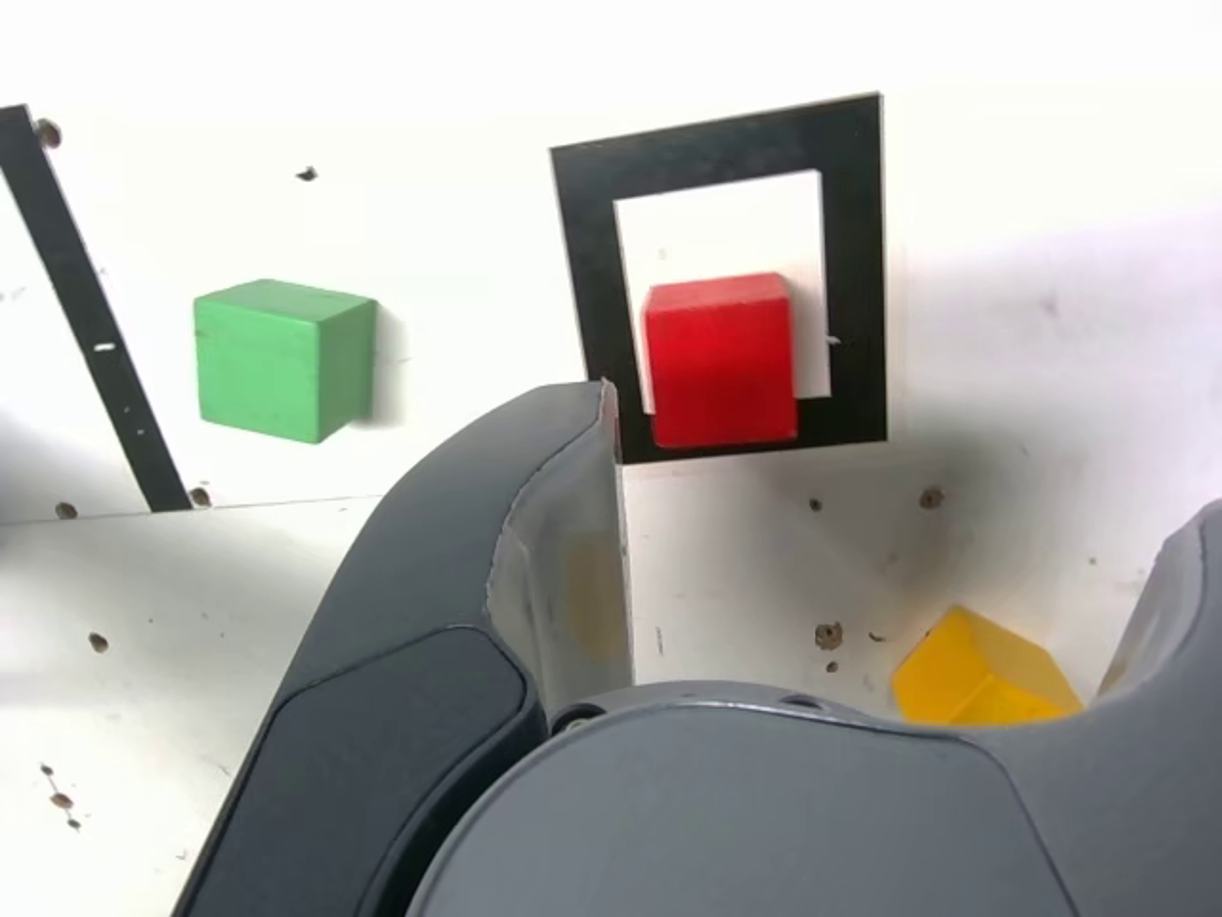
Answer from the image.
If the items were listed from top to bottom as they appear in the image, would the yellow cube @ (974, 673) come after the red cube @ (718, 335)?
Answer: yes
If the red cube @ (718, 335) were knocked directly away from the green cube @ (281, 348), would it slide toward the left or right edge of the picture?
Answer: right
Going by the picture, should the green cube @ (281, 348) be shifted left or right to make it more off-centre?
Answer: left
If you average the pixel positions of the red cube @ (718, 335) and the yellow cube @ (974, 673), is the result to the right or left of the yellow cube @ (974, 673)?
Answer: left
Treated as a south-up map, would the green cube @ (281, 348) lie to the south of the yellow cube @ (974, 673)?
Answer: yes
If this photo were printed as a transparency, would the yellow cube @ (974, 673) appear on the left or right when viewed face-down?
Answer: left
